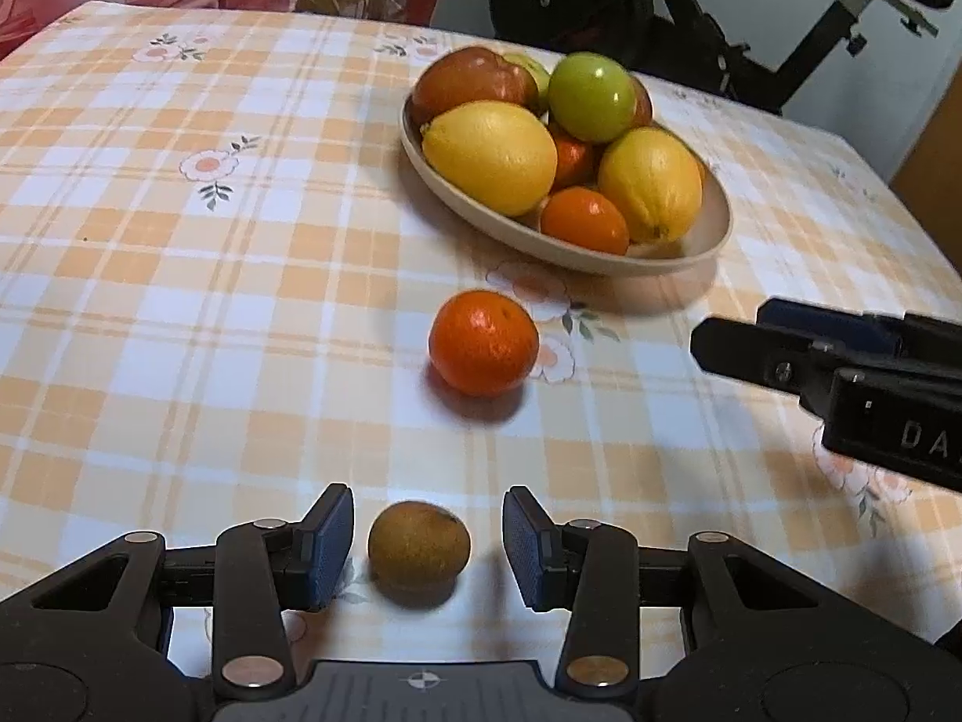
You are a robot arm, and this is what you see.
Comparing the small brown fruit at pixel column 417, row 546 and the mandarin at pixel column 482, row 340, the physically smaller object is the small brown fruit.
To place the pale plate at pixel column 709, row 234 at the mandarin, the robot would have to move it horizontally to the left in the image.
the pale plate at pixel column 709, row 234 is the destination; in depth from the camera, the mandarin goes farther
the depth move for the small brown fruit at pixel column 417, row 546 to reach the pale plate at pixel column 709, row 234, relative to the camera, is farther
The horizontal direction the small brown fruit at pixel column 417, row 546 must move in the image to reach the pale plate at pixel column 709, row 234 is right.
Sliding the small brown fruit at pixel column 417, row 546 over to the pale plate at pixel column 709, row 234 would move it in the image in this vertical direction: up.
